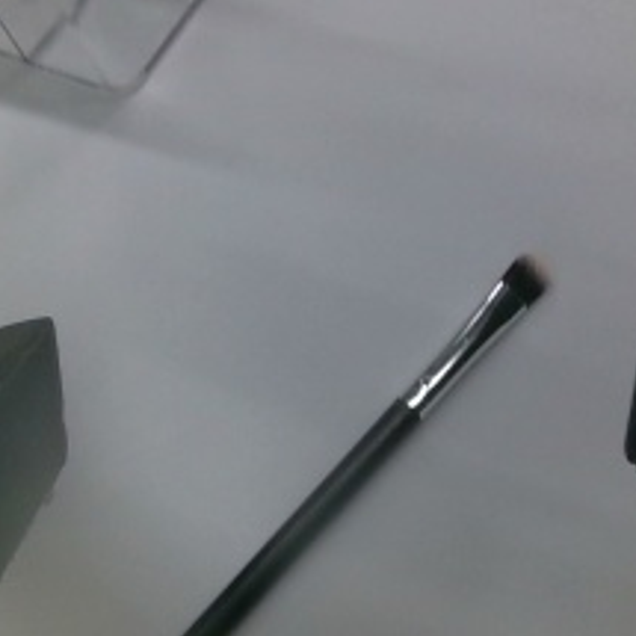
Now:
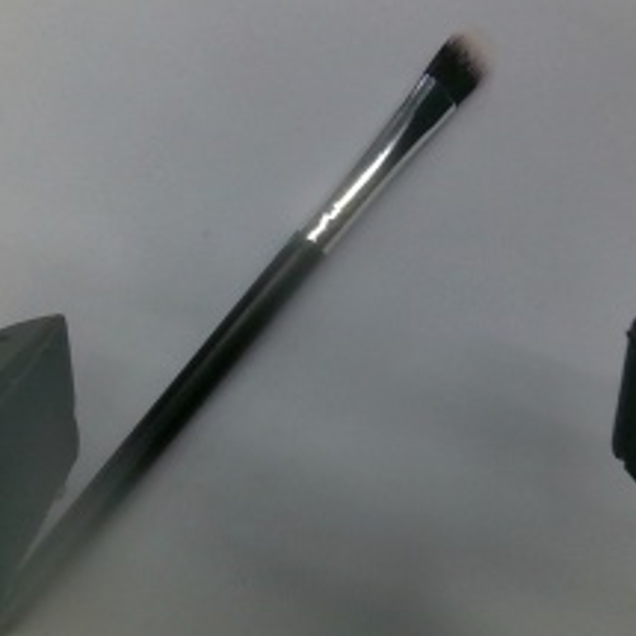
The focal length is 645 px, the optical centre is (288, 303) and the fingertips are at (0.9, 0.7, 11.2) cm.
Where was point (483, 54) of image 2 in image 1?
[546, 269]
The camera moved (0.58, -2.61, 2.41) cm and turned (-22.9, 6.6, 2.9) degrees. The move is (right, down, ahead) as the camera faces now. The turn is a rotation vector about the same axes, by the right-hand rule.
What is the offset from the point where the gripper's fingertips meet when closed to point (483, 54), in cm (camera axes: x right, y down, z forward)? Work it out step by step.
Match in image 1: (546, 269)
Lens distortion: small
With the camera's turn undone = (546, 269) rotated by (22.9, -6.6, -2.9) degrees = (477, -16)
Shift in y = -16 − 54 = -70 px
Pixels from centre = -16 − 303 = -319 px
Depth = (focal length × move down − pixels from centre × move ahead) / shift = (645 × (-2.61) − (-319) × 2.41) / (-70) = (-1683.45 − (-768.79)) / (-70) = -914.66 / (-70) = 13.1 cm
Right of the camera = (x − centre x) × depth / focal length = (483 − 288) × 13.1 / 645 = 4.0 cm
Down from the camera = (y − centre y) × depth / focal length = (54 − 303) × 13.1 / 645 = -5.1 cm
From the fingertips = (right, down, depth) − fingertips = (4.0, -5.1, 13.1) − (0.9, 0.7, 11.2) = (3.1, -5.8, 1.9) cm
Is that point where the fingertips would close? no
